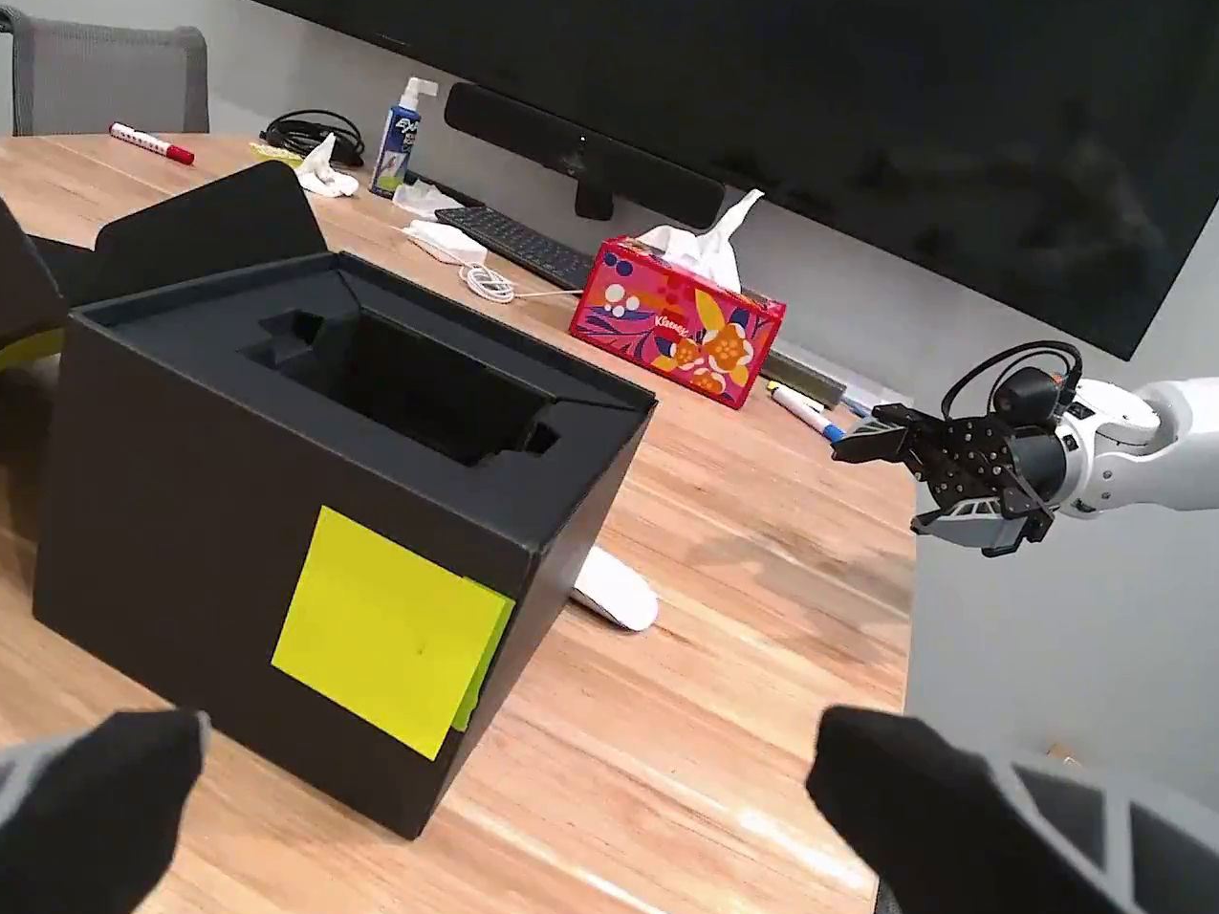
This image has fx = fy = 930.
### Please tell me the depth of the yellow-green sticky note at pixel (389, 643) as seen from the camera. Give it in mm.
Roughly 349mm.

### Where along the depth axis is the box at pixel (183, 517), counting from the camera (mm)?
Roughly 364mm.

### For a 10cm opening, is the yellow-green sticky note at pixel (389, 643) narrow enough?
Yes.

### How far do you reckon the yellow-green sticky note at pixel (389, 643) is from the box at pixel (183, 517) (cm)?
Roughly 9.8cm.

